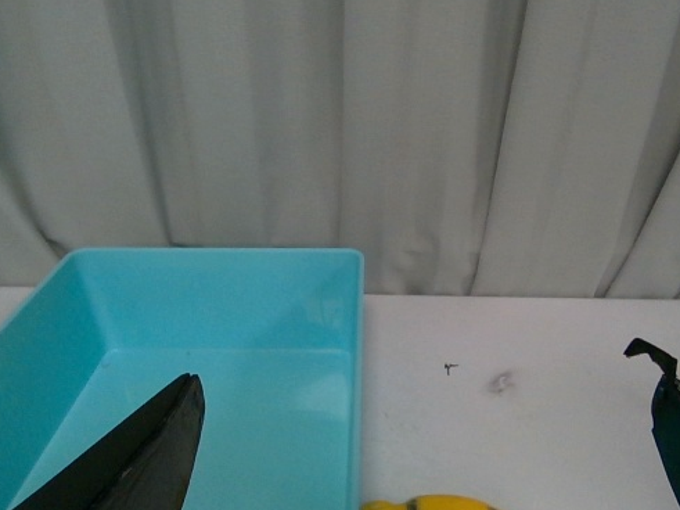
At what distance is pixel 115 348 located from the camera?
50.2 cm

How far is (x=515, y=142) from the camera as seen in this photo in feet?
1.48

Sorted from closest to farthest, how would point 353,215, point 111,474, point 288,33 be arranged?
1. point 111,474
2. point 288,33
3. point 353,215

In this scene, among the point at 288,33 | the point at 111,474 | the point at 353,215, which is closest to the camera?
the point at 111,474

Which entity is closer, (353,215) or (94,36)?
(94,36)

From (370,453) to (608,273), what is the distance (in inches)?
12.39

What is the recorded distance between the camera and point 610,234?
1.663 ft

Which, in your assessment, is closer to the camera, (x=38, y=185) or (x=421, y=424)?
(x=421, y=424)

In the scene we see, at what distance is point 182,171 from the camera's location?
1.633 ft

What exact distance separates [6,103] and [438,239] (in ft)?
1.29

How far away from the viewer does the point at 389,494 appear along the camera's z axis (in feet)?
1.22

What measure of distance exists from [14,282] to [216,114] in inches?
12.36

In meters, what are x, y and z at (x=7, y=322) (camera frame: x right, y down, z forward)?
(-0.224, 0.046, 0.381)

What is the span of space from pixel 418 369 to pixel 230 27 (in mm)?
313

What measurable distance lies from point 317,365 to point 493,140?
0.802 feet

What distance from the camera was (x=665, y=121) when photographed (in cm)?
45.2

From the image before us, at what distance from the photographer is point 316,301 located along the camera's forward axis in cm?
47.1

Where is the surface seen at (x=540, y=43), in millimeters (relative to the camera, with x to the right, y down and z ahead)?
(149, -157, 403)

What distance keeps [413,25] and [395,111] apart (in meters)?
0.07

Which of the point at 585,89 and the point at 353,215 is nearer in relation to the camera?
the point at 585,89

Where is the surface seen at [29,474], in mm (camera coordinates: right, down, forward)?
(-216, 153, 391)

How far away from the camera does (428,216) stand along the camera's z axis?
0.51 metres

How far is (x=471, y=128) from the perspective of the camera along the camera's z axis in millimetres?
451
